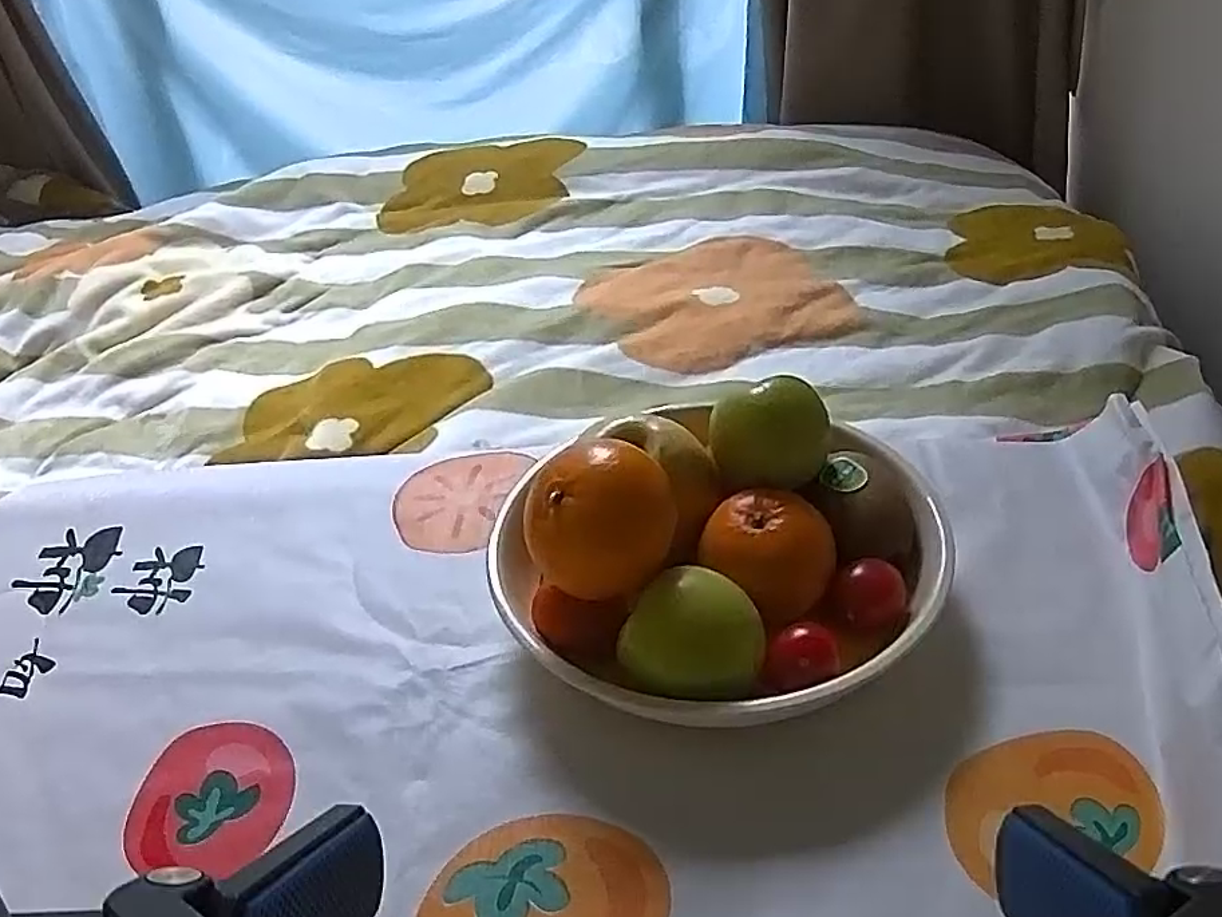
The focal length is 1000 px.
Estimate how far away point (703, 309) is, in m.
1.013
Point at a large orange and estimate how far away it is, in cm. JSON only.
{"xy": [598, 518], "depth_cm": 37.6}
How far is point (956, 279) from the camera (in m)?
1.049
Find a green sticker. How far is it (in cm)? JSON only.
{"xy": [847, 474], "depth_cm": 44.5}
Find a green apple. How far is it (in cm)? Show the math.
Pixel: (772, 431)
Opposite edges: (708, 433), (830, 433)
Size in pixels = 830 - 708 = 122 px
Physical size ≈ 5.4 cm
Depth = focal length · physical size / size in pixels = 1000 · 5.4 / 122 = 44.3 cm
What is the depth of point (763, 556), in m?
0.407
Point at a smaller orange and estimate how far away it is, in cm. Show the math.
Pixel: (766, 552)
Opposite edges: (720, 502), (824, 597)
Size in pixels = √((824 - 720)² + (597 - 502)²) = 141 px
Physical size ≈ 5.9 cm
Depth = focal length · physical size / size in pixels = 1000 · 5.9 / 141 = 41.8 cm
